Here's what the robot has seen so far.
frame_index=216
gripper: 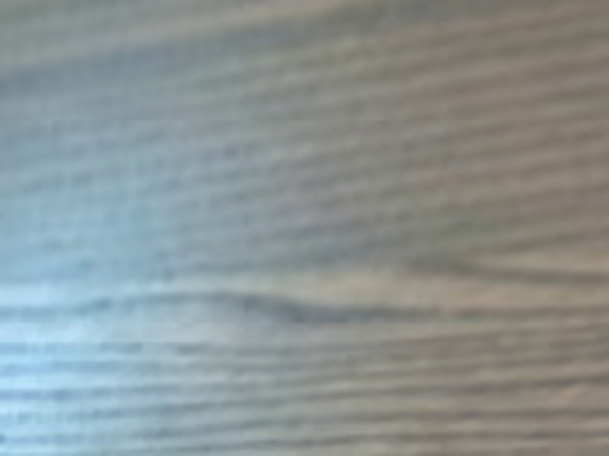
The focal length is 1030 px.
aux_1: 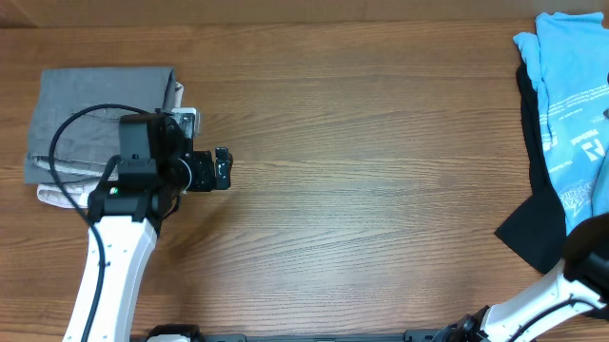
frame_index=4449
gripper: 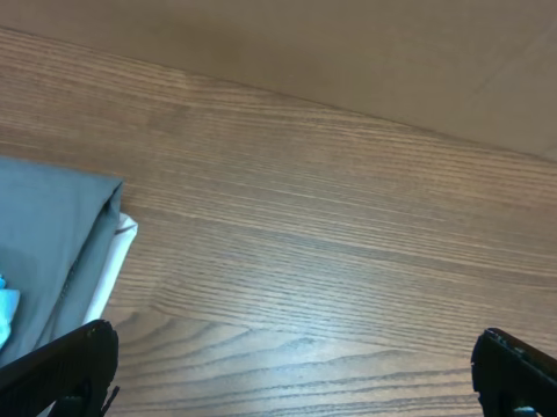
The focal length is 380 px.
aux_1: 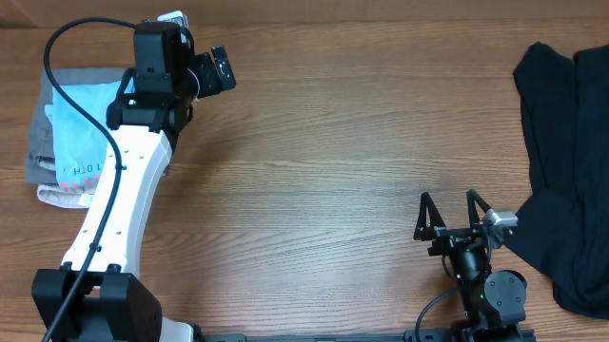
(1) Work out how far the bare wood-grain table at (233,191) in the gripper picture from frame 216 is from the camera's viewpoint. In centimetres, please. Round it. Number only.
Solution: 30
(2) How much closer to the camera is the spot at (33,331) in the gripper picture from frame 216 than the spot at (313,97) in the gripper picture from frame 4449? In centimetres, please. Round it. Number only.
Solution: 16
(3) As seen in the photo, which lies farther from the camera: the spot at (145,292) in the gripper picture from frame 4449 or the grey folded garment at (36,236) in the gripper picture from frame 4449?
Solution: spot at (145,292) in the gripper picture from frame 4449
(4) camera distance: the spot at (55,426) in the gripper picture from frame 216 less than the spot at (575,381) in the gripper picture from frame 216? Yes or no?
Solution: Yes
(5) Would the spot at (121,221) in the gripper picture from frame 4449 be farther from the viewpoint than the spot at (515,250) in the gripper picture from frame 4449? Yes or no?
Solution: No
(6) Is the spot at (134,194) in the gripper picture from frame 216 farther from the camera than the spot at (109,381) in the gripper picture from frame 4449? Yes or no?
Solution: Yes
